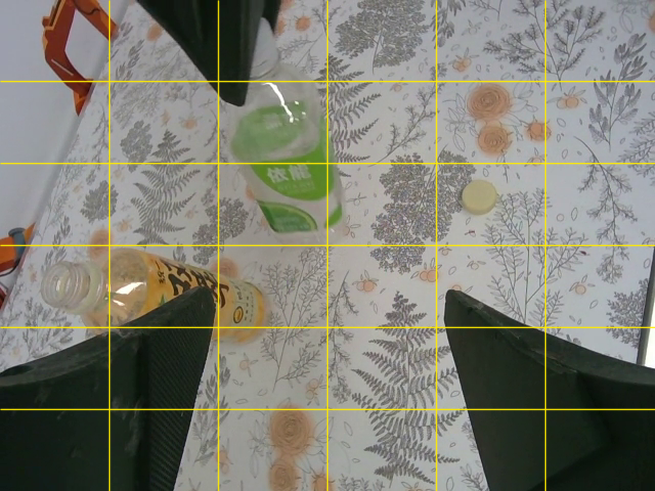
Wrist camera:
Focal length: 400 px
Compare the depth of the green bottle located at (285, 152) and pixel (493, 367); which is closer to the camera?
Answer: pixel (493, 367)
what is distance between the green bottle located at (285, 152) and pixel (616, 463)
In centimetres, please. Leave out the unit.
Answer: 20.9
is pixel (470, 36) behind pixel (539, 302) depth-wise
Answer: yes
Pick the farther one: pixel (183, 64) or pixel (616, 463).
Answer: pixel (183, 64)
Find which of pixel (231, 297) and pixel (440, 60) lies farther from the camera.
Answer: pixel (440, 60)
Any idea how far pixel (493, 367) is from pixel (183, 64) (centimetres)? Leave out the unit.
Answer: 56.8
